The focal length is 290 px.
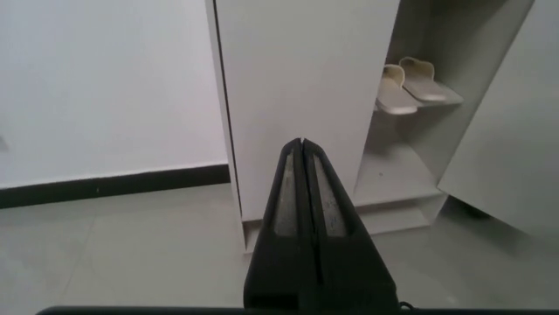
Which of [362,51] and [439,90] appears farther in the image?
[439,90]

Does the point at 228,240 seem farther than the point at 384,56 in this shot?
Yes

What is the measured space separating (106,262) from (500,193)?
2.983 feet

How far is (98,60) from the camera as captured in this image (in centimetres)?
61.6

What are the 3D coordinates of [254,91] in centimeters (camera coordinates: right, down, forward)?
(-3.5, -10.3, 42.5)

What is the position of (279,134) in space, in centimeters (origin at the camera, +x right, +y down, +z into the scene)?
(0.3, -4.5, 48.5)

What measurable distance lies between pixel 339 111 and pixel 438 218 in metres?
0.55

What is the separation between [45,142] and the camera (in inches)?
27.96

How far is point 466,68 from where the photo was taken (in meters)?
0.59

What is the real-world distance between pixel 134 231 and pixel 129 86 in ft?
1.24

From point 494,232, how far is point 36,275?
118.4cm

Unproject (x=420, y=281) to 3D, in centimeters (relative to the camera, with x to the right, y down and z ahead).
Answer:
(34.3, 29.0, 68.4)

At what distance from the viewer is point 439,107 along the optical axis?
674 mm

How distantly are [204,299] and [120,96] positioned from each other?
0.51 metres

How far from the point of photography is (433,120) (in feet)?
2.30

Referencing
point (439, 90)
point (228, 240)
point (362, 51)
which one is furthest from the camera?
point (228, 240)

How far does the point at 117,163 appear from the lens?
2.573 feet

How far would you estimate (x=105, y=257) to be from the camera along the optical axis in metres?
0.71

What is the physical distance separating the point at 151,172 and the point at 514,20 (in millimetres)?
871

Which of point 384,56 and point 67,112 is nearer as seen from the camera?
point 384,56

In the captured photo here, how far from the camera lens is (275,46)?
1.280 ft

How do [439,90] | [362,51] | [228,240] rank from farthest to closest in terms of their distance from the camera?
[228,240] → [439,90] → [362,51]

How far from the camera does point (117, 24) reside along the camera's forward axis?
58.0 cm
